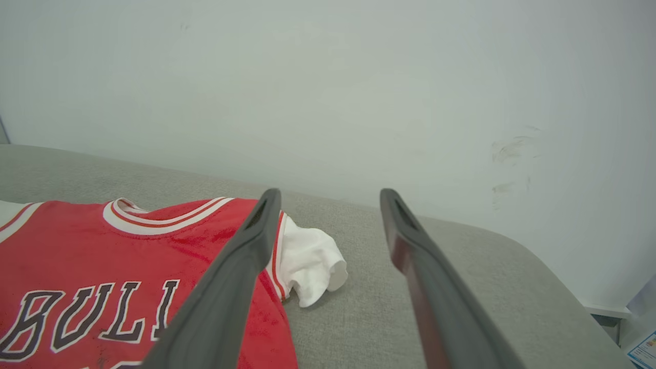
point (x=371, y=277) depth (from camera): 0.28 metres.
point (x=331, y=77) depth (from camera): 0.53 metres.
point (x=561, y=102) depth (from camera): 0.49 metres.
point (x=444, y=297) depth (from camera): 0.06 metres.
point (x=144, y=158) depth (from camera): 0.67 metres.
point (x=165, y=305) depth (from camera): 0.21 metres.
